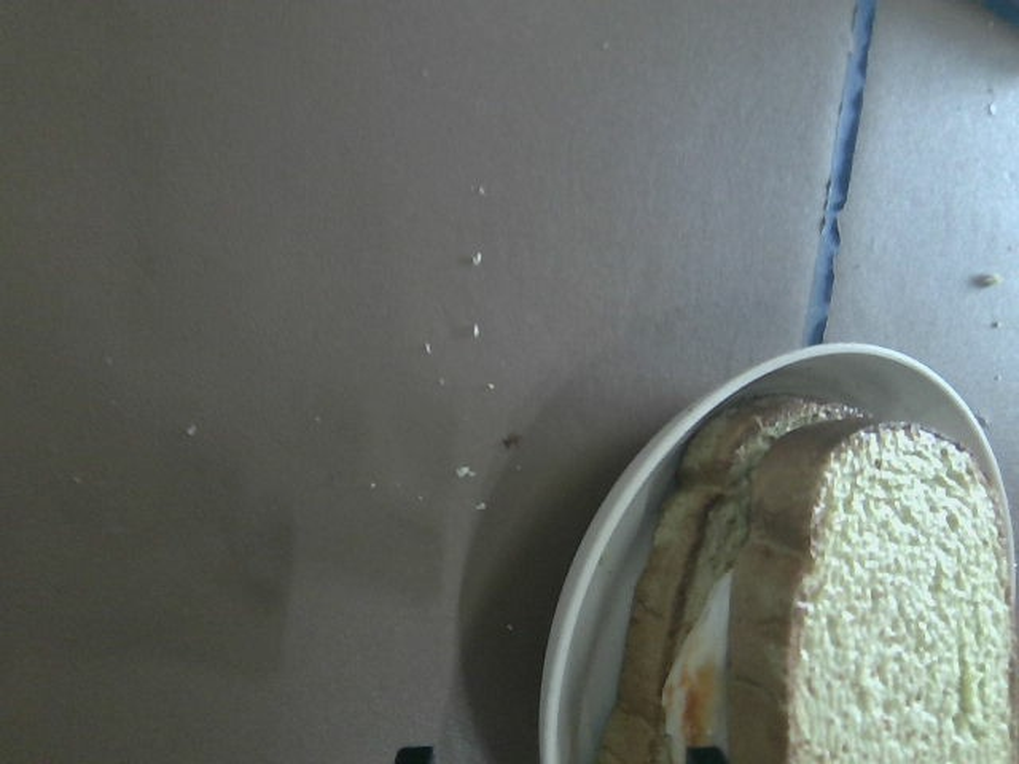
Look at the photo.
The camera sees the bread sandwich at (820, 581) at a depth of 18 centimetres.
